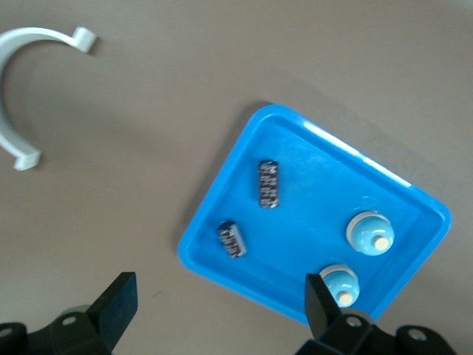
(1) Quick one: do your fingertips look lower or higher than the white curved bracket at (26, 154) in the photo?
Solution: In the photo, the fingertips appear lower than the white curved bracket at (26, 154).
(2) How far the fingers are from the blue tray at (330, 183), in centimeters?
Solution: 29.4 cm, roughly.
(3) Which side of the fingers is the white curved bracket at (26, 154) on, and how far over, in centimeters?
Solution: Just about 26.2 cm left.
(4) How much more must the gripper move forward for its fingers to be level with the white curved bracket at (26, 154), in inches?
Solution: The white curved bracket at (26, 154): 8.2 in.
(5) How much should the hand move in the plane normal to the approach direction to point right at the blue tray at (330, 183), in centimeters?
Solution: Move the gripper 14.3 cm right and 3.7 cm up.
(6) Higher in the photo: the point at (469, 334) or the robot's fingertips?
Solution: The robot's fingertips are higher in the photo.
